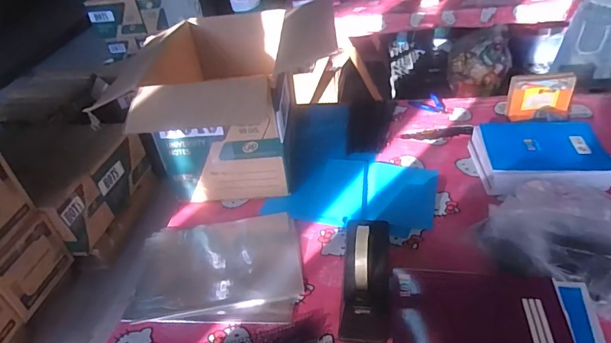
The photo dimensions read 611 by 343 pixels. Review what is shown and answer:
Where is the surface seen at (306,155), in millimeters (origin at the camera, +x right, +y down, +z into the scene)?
(3, -41, 1124)

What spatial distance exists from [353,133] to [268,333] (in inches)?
26.13

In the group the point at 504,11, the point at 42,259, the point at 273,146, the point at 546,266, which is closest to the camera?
the point at 546,266

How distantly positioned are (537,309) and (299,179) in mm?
585

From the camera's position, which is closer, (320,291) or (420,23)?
(320,291)

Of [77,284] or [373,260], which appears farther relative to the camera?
[77,284]

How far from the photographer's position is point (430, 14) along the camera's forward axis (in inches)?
84.79

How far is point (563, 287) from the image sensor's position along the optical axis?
2.171 ft

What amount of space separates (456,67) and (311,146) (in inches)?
66.68

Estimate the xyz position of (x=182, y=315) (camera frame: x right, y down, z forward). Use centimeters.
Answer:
(-22.5, 26.5, 77.7)

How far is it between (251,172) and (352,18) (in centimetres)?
156.6

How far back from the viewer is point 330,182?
1.04 meters

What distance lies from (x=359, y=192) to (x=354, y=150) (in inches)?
7.20

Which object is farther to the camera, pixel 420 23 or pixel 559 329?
pixel 420 23

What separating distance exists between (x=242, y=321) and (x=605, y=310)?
602 mm

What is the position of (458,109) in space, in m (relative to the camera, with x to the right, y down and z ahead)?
(0.461, -0.184, 1.287)

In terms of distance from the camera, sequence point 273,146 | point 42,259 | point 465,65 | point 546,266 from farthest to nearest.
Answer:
point 465,65 → point 42,259 → point 273,146 → point 546,266

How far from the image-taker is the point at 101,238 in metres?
2.21

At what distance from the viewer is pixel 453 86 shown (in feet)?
8.20

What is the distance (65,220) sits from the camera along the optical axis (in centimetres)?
198.7

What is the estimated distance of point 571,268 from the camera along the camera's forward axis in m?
0.70

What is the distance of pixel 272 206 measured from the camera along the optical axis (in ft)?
3.30

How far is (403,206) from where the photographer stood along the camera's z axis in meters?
0.95
